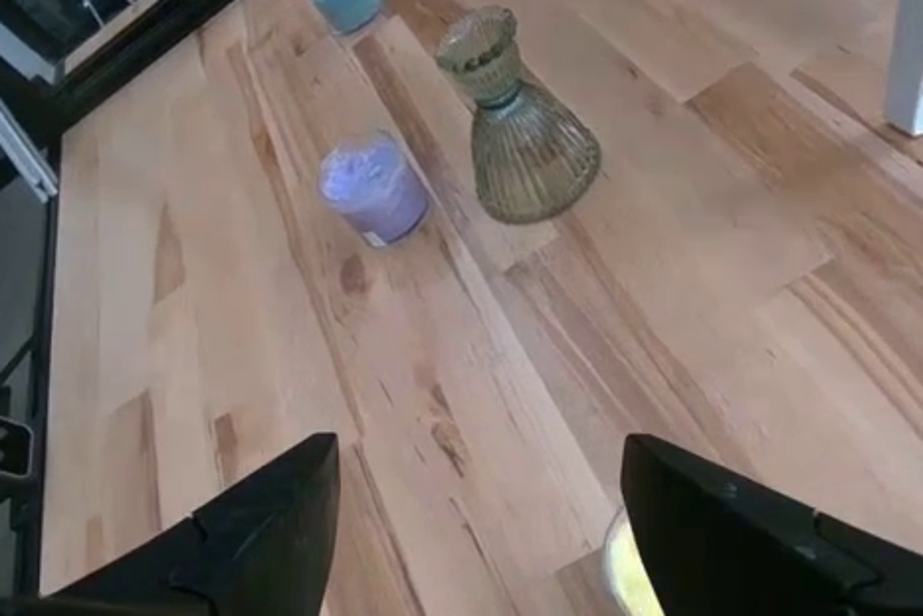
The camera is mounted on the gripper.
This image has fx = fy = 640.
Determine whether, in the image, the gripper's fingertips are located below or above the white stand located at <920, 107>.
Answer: below
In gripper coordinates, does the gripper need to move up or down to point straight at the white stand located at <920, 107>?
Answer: up
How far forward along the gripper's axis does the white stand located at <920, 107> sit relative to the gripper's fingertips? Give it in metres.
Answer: 0.175
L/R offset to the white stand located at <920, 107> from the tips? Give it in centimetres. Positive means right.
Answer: 18.3
